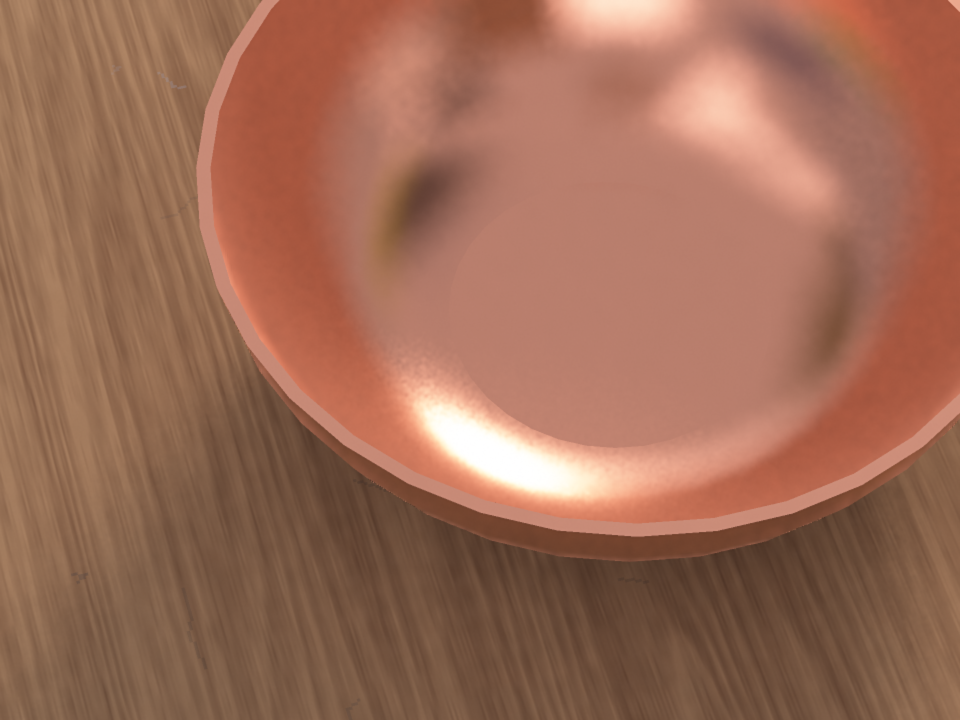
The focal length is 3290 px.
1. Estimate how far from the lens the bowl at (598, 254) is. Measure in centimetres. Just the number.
74.7
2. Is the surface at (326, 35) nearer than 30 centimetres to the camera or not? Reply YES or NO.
NO.
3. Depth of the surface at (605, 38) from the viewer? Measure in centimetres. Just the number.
76.3
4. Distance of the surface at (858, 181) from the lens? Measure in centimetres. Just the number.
74.6
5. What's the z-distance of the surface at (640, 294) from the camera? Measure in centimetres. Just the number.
74.1
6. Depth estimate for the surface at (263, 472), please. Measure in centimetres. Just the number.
71.8
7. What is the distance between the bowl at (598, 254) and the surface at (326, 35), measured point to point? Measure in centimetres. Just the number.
7.9
